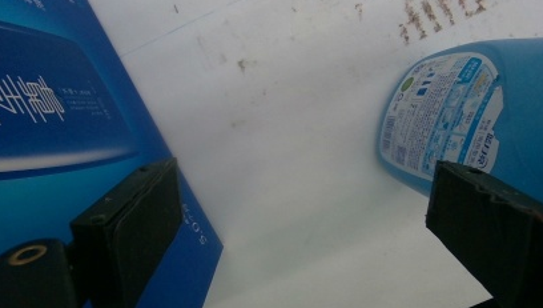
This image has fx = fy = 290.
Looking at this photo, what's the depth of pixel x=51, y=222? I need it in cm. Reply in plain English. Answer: It's 9.5 cm away.
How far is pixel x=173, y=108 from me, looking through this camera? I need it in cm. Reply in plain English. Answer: It's about 21.0 cm away.
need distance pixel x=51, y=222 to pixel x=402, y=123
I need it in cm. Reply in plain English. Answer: I'd say 17.4 cm.
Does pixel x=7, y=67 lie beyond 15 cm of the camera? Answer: no
